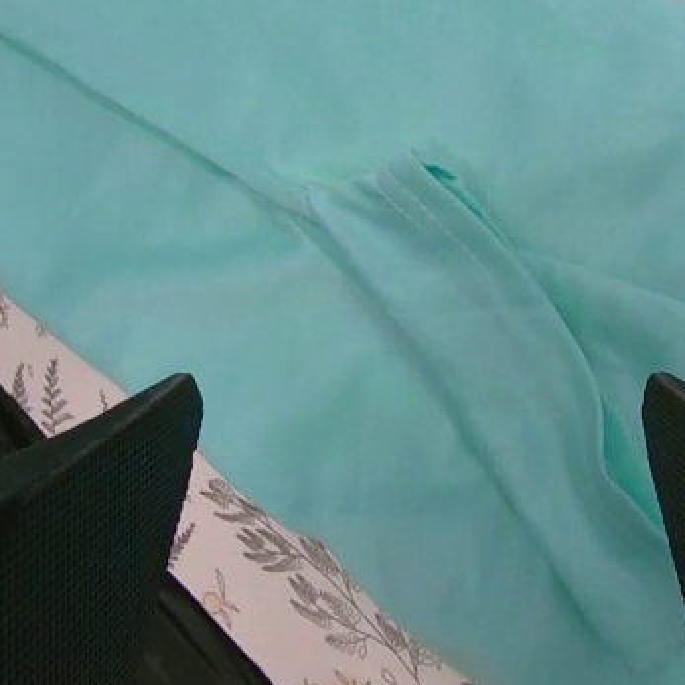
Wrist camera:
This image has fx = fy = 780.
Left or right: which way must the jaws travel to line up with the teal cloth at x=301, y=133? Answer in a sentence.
The lateral correction needed for the teal cloth at x=301, y=133 is to the left.

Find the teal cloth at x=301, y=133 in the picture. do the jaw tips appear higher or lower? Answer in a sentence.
The jaw tips are lower in the picture.

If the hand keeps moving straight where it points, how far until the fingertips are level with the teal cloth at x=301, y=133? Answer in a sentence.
Counting only the direction the gripper points, the teal cloth at x=301, y=133 is ahead of the jaw tips by 0.15m.

